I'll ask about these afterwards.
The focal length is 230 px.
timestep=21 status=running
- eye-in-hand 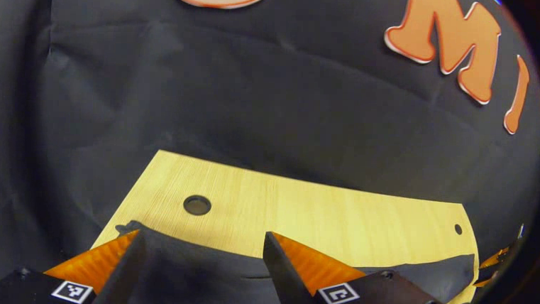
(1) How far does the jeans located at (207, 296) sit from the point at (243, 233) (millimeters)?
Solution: about 142 millimeters
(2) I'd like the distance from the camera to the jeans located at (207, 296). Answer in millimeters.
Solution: about 263 millimeters
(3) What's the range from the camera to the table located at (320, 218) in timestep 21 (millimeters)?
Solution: about 444 millimeters
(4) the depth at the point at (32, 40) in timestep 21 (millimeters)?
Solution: about 237 millimeters
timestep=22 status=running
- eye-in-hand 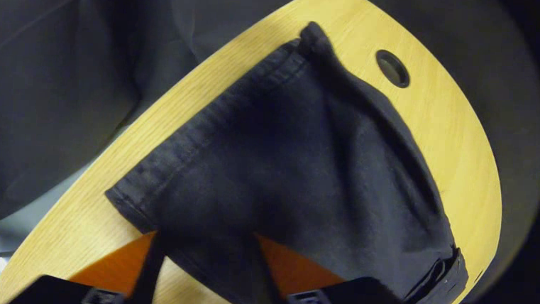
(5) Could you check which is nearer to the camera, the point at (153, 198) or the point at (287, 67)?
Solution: the point at (153, 198)
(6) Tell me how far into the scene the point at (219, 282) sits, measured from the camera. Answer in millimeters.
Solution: about 121 millimeters
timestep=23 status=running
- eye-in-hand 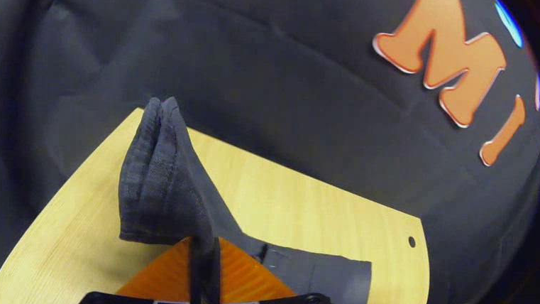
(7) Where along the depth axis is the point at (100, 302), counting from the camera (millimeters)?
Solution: about 46 millimeters
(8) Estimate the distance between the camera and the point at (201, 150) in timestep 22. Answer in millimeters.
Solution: about 132 millimeters
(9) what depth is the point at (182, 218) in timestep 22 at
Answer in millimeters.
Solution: about 124 millimeters
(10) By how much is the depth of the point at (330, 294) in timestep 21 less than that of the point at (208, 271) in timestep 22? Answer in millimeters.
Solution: 45 millimeters
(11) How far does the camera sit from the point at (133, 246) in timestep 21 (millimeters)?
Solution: about 109 millimeters
